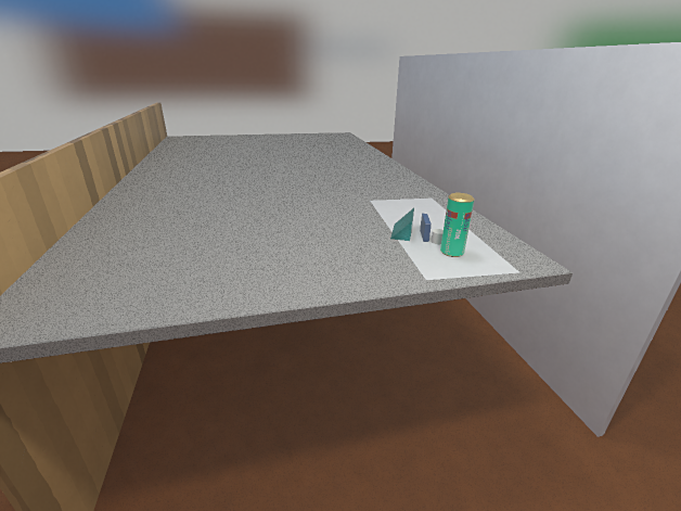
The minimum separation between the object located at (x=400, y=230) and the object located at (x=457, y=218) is 78 millimeters.
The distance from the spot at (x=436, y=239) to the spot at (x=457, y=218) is 106 millimeters.
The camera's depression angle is 28°.
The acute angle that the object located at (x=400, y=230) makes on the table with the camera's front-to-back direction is 13°.
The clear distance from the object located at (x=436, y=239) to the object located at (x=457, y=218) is 19 millimeters.
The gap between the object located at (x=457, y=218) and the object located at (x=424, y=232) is 42 millimeters.
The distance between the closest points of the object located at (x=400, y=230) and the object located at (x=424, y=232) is 21 millimeters.
